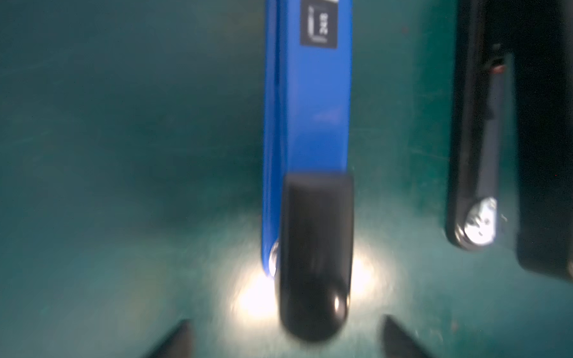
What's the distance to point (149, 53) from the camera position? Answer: Depth: 109 millimetres.
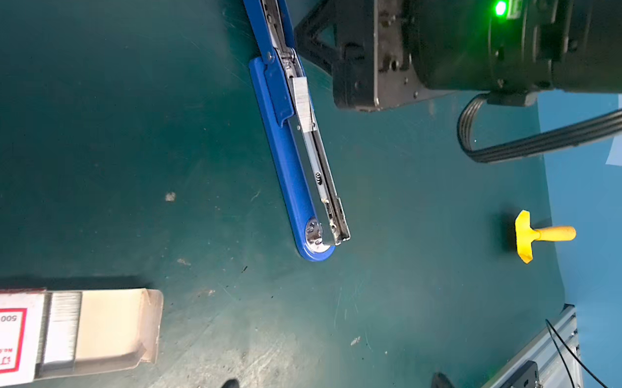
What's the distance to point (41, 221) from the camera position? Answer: Depth: 177 millimetres.
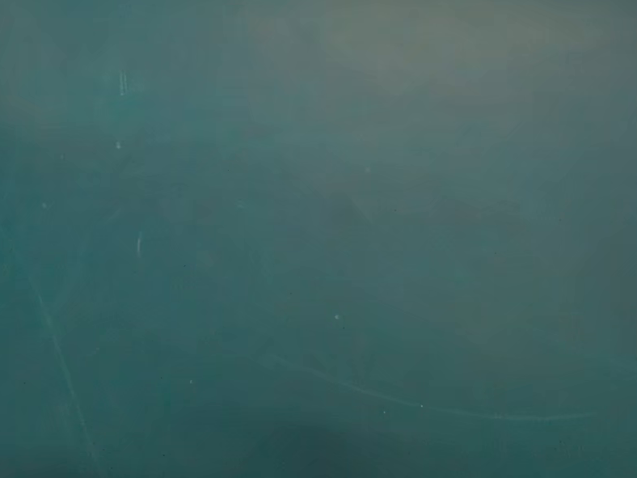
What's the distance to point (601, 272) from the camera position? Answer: Depth: 184 millimetres.
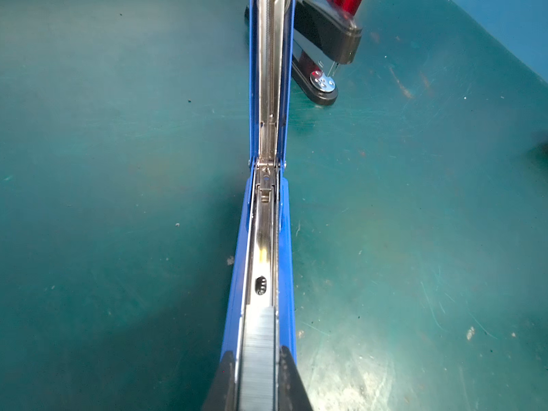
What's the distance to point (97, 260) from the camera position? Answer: Depth: 124 millimetres.
